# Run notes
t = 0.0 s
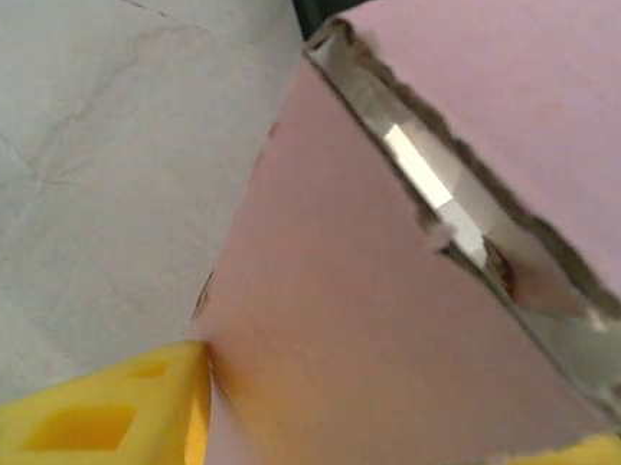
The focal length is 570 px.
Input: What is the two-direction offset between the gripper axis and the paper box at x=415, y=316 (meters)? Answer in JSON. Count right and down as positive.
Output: {"right_m": 0.010, "down_m": -0.038}
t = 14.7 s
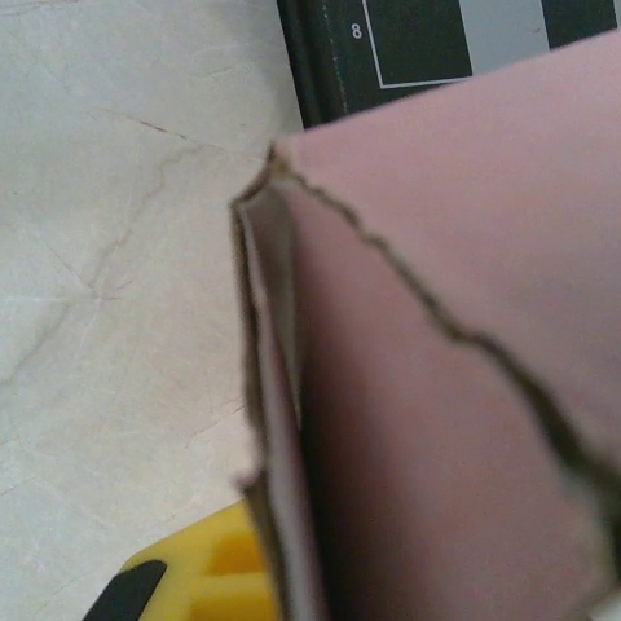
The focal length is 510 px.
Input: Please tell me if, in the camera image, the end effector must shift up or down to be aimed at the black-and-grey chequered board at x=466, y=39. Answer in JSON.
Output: {"estimate": "up"}
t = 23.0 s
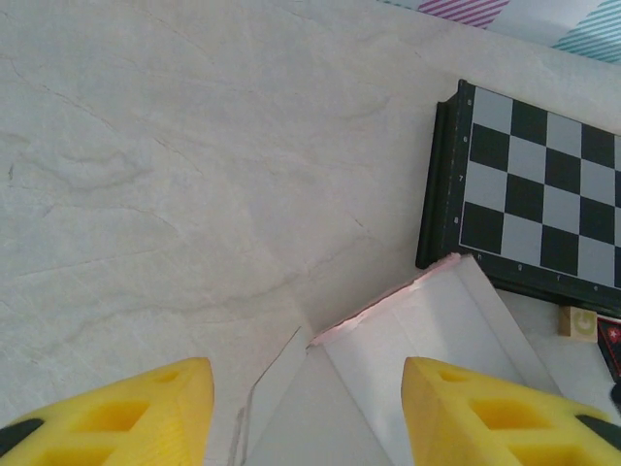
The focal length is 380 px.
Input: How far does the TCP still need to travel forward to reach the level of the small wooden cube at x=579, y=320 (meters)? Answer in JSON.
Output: {"estimate_m": 0.219}
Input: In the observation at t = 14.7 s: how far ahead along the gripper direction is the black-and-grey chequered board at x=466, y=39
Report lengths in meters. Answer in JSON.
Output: {"estimate_m": 0.152}
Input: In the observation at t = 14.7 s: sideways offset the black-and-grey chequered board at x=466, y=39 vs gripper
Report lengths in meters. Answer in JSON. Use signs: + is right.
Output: {"right_m": 0.052}
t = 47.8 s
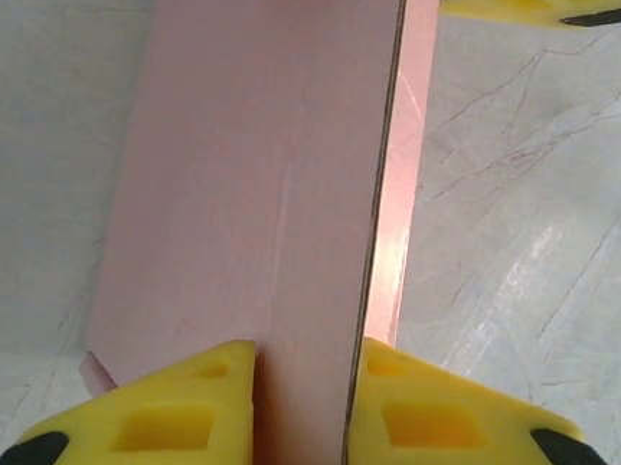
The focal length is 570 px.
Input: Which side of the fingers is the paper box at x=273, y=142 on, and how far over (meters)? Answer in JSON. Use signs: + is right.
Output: {"right_m": -0.004}
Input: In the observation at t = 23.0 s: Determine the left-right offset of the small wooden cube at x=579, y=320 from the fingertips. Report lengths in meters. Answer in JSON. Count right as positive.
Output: {"right_m": 0.262}
